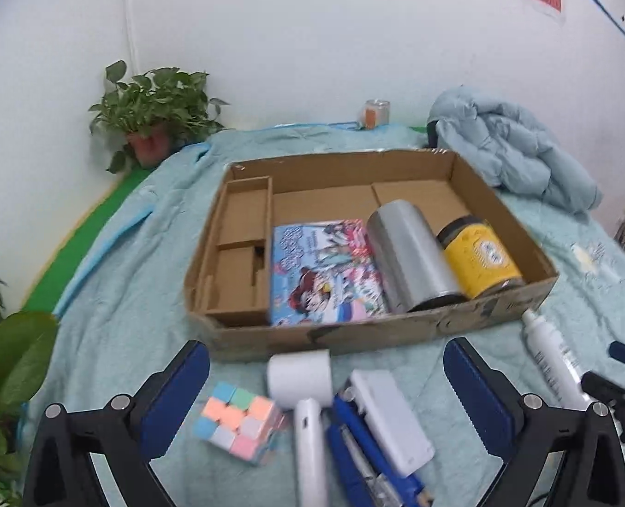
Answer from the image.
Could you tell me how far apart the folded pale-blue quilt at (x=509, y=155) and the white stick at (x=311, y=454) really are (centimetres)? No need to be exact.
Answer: 67 centimetres
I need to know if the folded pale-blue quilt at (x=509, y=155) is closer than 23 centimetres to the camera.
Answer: Nope
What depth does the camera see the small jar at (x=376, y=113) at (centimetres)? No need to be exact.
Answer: 86 centimetres
